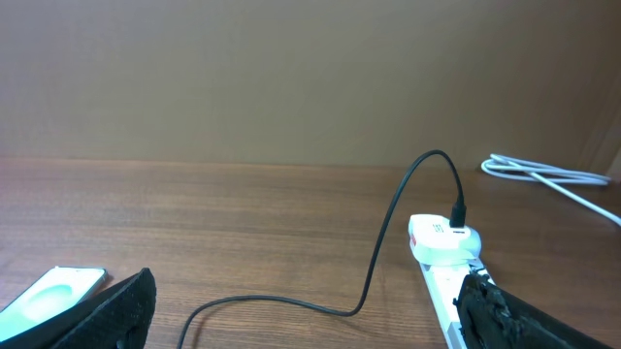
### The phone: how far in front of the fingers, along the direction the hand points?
That'd be 17.8 cm.

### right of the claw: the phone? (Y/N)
N.

